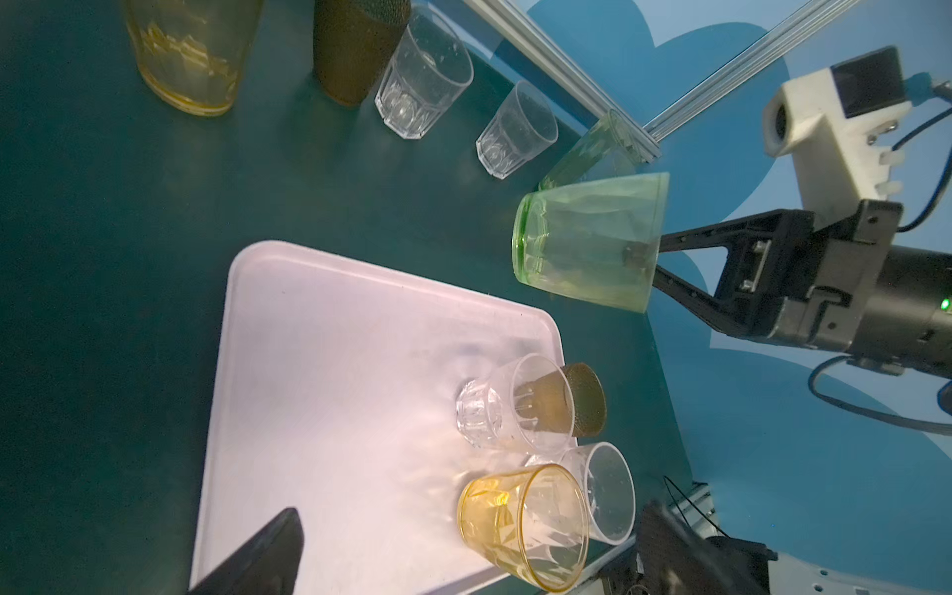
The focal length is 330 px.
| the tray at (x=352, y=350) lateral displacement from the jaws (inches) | left: 3.8 |
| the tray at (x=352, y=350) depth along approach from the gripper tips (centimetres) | 18.3 |
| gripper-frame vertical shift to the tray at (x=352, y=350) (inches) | down: 2.2 |
